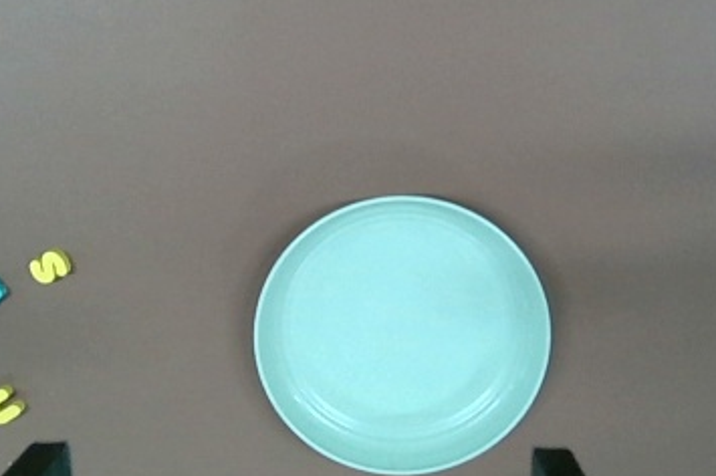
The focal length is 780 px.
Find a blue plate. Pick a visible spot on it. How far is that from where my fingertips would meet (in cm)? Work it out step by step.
Where the fingertips would meet: pixel (308, 465), depth ≈ 16.4 cm
Blue plate: pixel (402, 313), depth ≈ 53.8 cm
Ahead = object depth − fingertip depth = 53.8 − 16.4 = 37.4 cm
Right of the fingertips ≈ 4.0 cm
Down from the fingertips ≈ 3.2 cm
Straight-line distance = √(ahead² + right² + down²) = √(37.4² + 4.0² + 3.2²) = 37.7 cm
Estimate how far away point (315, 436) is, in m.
0.543
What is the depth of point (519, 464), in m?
0.563
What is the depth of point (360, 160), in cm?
52.1
